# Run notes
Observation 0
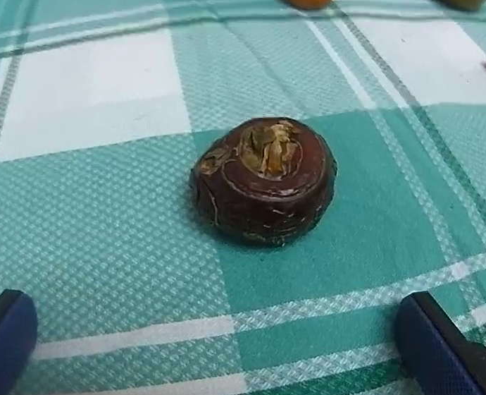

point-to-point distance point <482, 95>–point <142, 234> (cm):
17
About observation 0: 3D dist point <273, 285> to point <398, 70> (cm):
13
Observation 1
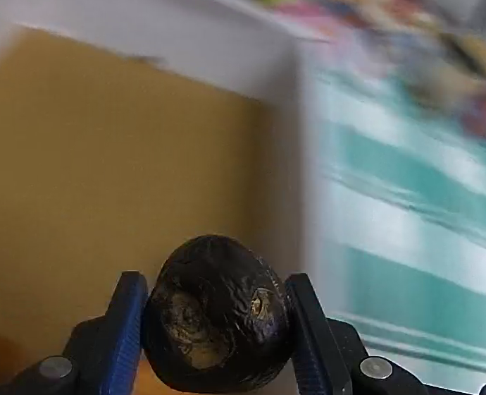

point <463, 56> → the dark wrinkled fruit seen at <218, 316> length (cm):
61
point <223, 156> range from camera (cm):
41
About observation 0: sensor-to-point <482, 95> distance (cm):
18
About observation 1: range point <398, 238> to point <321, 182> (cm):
20
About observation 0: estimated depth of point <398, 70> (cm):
19
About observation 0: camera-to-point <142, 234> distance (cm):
13
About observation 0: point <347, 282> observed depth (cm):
12
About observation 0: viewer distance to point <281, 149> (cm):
12
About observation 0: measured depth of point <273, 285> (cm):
12
